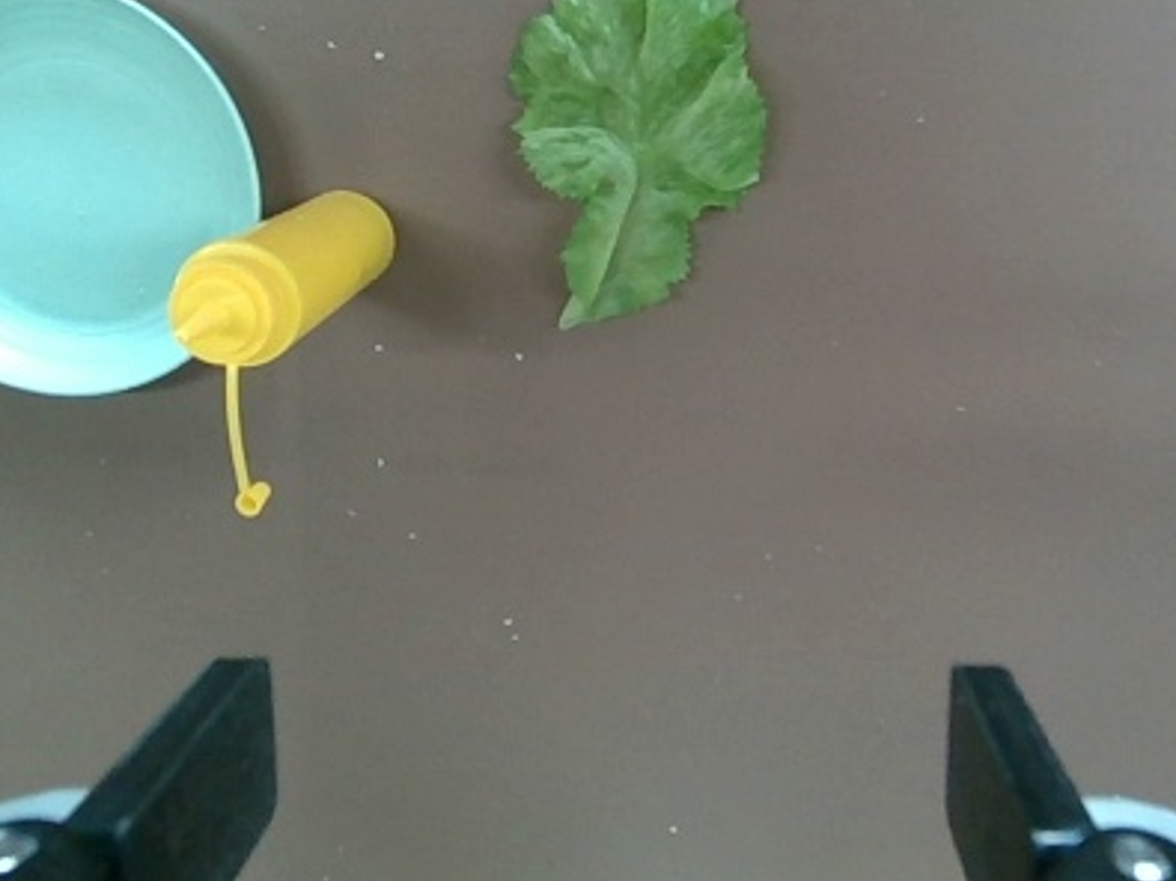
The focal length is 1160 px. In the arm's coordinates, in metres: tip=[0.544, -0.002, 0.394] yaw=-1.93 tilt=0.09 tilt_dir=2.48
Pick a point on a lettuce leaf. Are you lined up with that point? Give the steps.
Lettuce leaf: pixel (641, 126)
Where the gripper would land: (688, 235)
Error right in the picture ≈ -0.021 m
Error up in the picture ≈ 0.052 m
Picture right, in the arm's axes = (cos(yaw), sin(yaw)) = (cos(-1.93), sin(-1.93)) = (-0.352, -0.936)
Picture up, in the arm's axes = (-sin(yaw), cos(yaw)) = (0.936, -0.352)
Move = error right × picture right + error up × picture up = -0.021 × (-0.352, -0.936) + 0.052 × (0.936, -0.352) = (0.056, 0.001) m
Target = tip + move = (0.544, -0.002) + (0.056, 0.001) = (0.600, -0.001) m
Distance to move = √(0.056² + 0.001²) = 0.056 m
Lined up (within 0.02 m)? 0.056 ≥ 0.02, so no
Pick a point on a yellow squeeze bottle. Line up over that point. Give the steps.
Yellow squeeze bottle: pixel (251, 296)
Where the gripper would land: (688, 235)
Error right in the picture ≈ -0.150 m
Error up in the picture ≈ 0.004 m
Picture right, in the arm's axes = (cos(yaw), sin(yaw)) = (cos(-1.93), sin(-1.93)) = (-0.352, -0.936)
Picture up, in the arm's axes = (-sin(yaw), cos(yaw)) = (0.936, -0.352)
Move = error right × picture right + error up × picture up = -0.150 × (-0.352, -0.936) + 0.004 × (0.936, -0.352) = (0.057, 0.139) m
Target = tip + move = (0.544, -0.002) + (0.057, 0.139) = (0.601, 0.137) m
Distance to move = √(0.057² + 0.139²) = 0.150 m
Lined up to begin with (within 0.02 m)? 0.150 ≥ 0.02, so no
